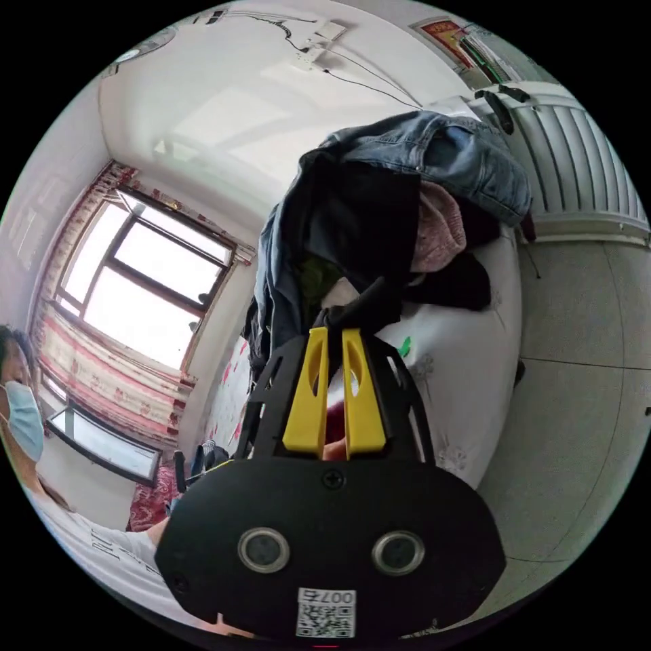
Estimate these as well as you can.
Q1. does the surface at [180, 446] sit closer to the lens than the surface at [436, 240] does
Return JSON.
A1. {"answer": false}

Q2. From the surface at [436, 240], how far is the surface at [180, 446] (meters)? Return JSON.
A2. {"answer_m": 3.13}

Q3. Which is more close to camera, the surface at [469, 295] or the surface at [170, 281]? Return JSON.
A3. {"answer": "surface at [469, 295]"}

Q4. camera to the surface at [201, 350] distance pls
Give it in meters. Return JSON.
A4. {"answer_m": 2.07}

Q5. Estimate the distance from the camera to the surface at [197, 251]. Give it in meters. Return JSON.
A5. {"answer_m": 2.21}

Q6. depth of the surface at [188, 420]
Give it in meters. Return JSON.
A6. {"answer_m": 1.94}

